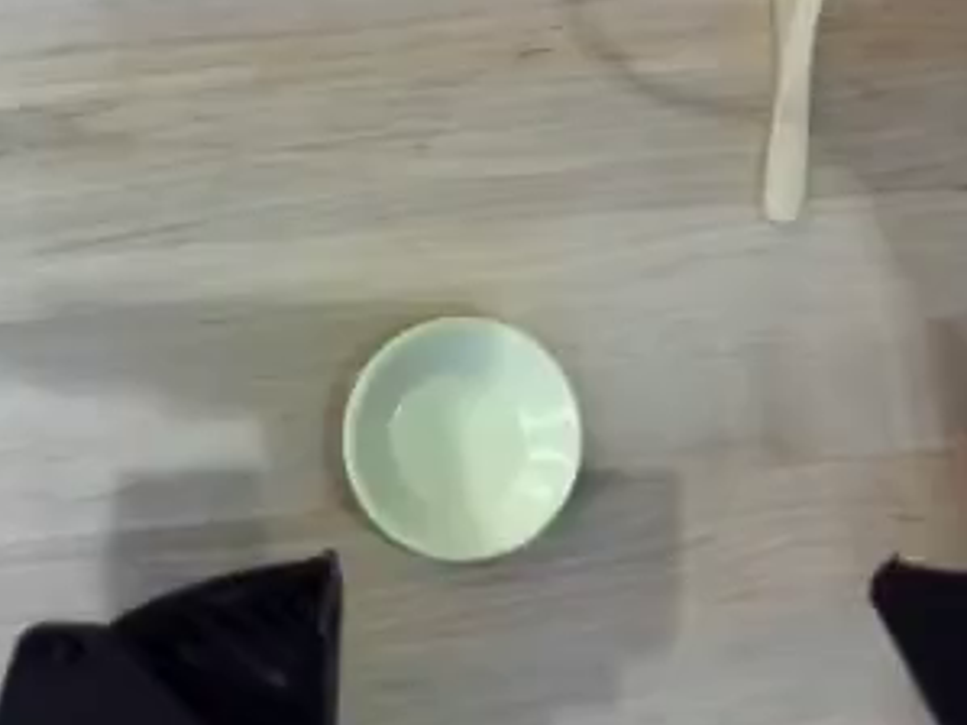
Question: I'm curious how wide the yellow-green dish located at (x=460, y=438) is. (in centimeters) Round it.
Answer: Around 8 centimeters, I'd say.

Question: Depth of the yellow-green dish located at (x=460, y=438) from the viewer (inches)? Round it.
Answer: Estimated at 15 inches.

